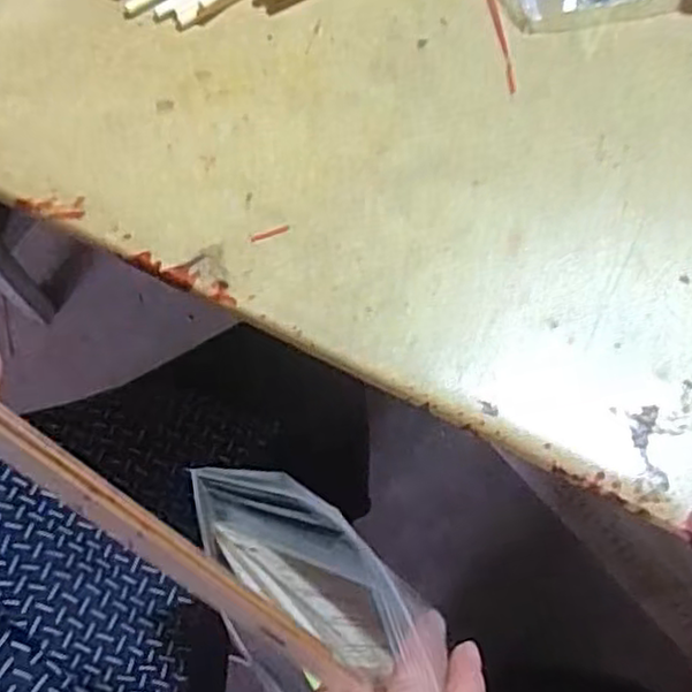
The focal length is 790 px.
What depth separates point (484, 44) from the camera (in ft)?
1.14

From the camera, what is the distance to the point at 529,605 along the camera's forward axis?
3.013 ft

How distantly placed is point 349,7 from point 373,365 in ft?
0.57

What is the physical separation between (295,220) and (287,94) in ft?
0.21

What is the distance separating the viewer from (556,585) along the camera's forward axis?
91.9 centimetres

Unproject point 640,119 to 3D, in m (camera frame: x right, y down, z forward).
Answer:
(0.125, -0.096, 0.331)

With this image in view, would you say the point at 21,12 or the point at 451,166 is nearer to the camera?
the point at 451,166

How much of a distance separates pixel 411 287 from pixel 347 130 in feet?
0.26

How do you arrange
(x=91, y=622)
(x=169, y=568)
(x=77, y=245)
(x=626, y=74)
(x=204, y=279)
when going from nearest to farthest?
(x=169, y=568) < (x=204, y=279) < (x=626, y=74) < (x=91, y=622) < (x=77, y=245)

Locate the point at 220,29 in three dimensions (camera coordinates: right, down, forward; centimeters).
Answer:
(-5.5, -13.9, 35.7)

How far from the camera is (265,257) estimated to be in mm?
310

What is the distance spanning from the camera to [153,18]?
360 mm

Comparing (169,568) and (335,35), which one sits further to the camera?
(335,35)

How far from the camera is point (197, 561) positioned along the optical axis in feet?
0.84

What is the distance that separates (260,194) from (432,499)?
2.321ft

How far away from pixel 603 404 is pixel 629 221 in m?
0.08

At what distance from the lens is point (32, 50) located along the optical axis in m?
0.36

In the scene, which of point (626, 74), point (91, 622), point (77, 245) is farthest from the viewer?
point (77, 245)

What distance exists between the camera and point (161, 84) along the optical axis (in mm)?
345

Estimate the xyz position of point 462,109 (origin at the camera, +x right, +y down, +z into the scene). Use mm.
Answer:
(50, -99, 335)

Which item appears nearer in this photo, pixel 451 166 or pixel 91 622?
pixel 451 166

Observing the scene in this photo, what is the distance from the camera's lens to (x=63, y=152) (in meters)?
0.33

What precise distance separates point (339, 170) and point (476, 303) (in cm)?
7.9
